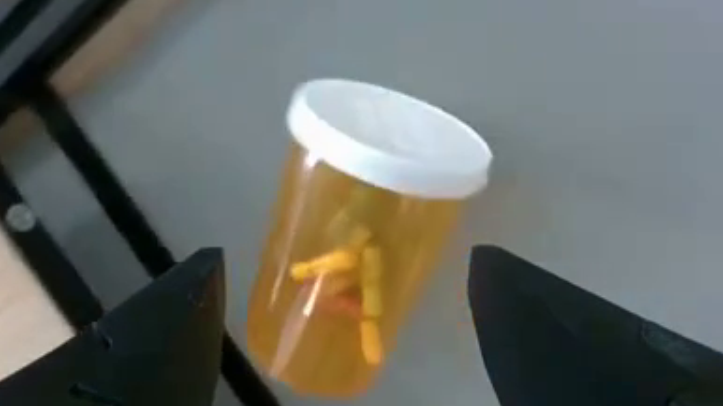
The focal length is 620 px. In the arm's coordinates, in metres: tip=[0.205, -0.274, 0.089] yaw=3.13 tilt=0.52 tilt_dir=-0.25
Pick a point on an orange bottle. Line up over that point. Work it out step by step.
Orange bottle: pixel (360, 240)
Where the gripper would land: (399, 248)
Error right in the image ~ -0.007 m
Error up in the image ~ 0.002 m
Image right, in the arm's axes = (cos(yaw), sin(yaw)) = (cos(3.13), sin(3.13)) = (-1.000, 0.012)
Image up, in the arm's axes = (-sin(yaw), cos(yaw)) = (-0.012, -1.000)
Move = error right * image right + error up * image up = -0.007 * (-1.000, 0.012) + 0.002 * (-0.012, -1.000) = (0.007, -0.002) m
New position = tip + move = (0.205, -0.274) + (0.007, -0.002) = (0.212, -0.276) m
Distance to move = sqrt(0.007**2 + (-0.002)**2) = 0.007 m
Lined up already (within 0.02 m)? 0.007 < 0.02, so yes
